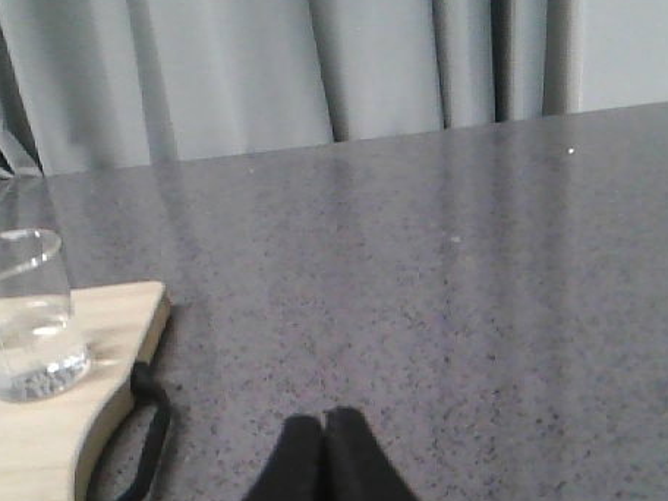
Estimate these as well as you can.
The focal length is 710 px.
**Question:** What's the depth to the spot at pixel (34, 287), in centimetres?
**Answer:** 30.1 centimetres.

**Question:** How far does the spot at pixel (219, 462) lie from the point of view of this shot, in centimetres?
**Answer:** 28.1 centimetres.

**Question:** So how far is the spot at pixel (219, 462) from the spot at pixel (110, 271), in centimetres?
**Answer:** 23.0 centimetres.

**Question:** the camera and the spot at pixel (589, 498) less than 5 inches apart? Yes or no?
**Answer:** No.

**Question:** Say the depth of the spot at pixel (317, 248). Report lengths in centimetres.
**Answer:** 47.3 centimetres.

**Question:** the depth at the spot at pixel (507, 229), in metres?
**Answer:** 0.467 metres.

